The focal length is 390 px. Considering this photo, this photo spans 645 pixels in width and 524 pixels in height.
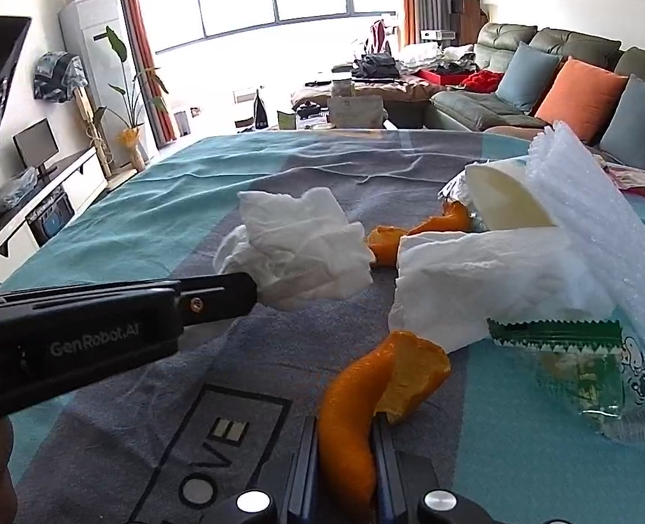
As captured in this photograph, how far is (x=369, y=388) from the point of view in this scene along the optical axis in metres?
0.109

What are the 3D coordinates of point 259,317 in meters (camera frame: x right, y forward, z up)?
(-0.030, 0.183, -0.026)

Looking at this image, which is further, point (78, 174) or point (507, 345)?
point (78, 174)

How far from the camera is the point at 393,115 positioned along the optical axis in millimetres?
2358

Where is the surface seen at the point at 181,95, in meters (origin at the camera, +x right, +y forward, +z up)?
(-1.866, 4.677, 2.280)

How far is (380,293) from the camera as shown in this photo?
187mm

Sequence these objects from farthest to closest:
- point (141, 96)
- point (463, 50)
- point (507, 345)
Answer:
point (141, 96) → point (463, 50) → point (507, 345)

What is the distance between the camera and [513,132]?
1471 millimetres

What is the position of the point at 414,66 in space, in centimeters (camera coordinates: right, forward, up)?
(67.0, 270.1, 153.7)

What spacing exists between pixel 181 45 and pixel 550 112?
15.097 ft

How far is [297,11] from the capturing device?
4400 mm

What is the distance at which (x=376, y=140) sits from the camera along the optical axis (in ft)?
1.235

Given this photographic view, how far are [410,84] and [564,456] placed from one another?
8.430 feet

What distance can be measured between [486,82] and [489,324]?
8.306ft

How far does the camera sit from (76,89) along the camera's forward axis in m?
2.504

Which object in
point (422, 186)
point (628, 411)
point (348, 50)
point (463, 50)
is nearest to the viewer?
point (628, 411)

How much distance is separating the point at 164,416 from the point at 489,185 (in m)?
0.177

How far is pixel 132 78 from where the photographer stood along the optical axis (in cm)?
296.4

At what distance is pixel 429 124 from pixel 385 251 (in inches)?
93.26

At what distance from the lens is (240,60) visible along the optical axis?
462.4 centimetres

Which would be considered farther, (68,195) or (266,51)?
(266,51)

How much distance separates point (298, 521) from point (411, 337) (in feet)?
0.233

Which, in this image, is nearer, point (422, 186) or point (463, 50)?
point (422, 186)
